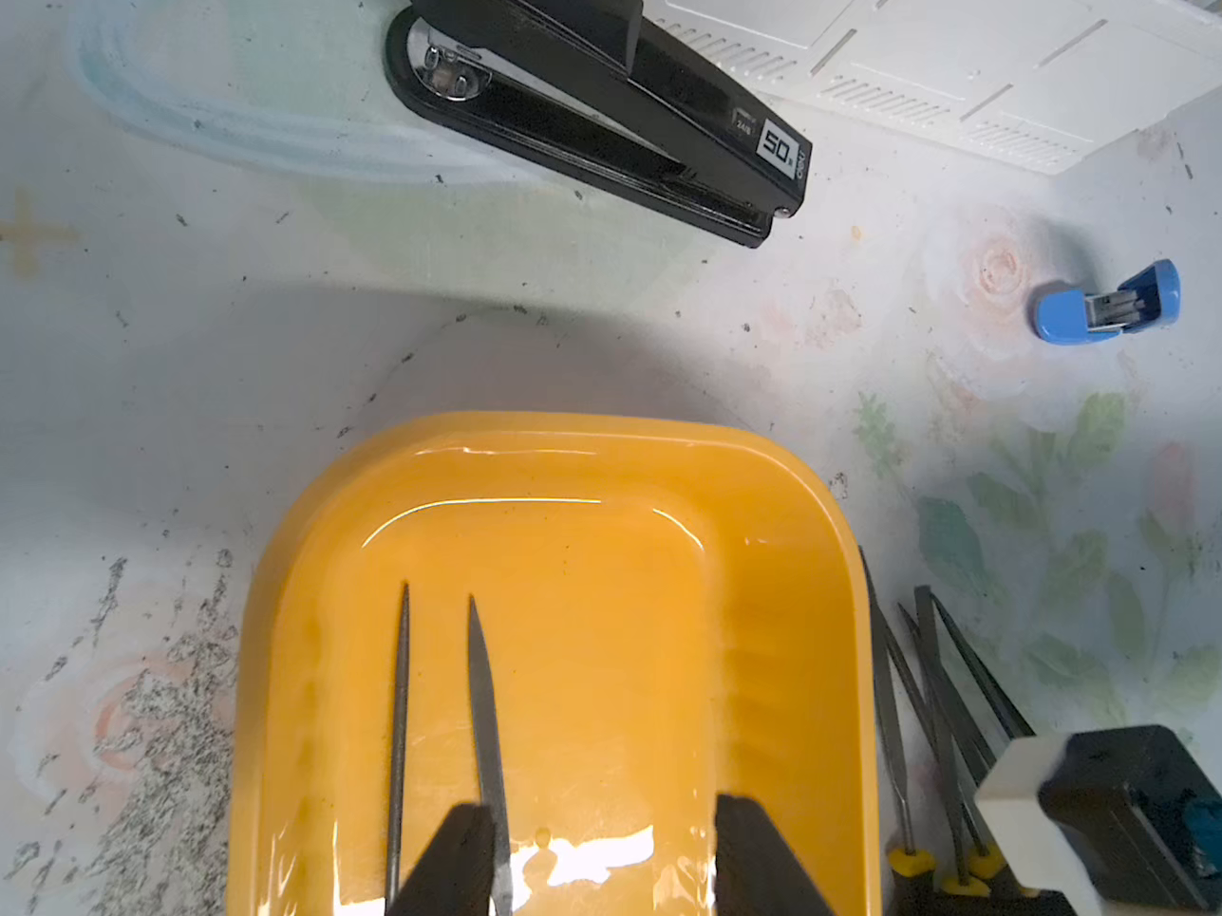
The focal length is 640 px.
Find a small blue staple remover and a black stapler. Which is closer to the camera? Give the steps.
Small blue staple remover: pixel (1075, 319), depth ≈ 31.0 cm
Black stapler: pixel (518, 22), depth ≈ 17.8 cm
Depths: 17.8 < 31.0
Closer to the camera: black stapler
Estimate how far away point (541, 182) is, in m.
0.23
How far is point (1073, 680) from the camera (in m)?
0.31
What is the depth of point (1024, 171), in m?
0.32
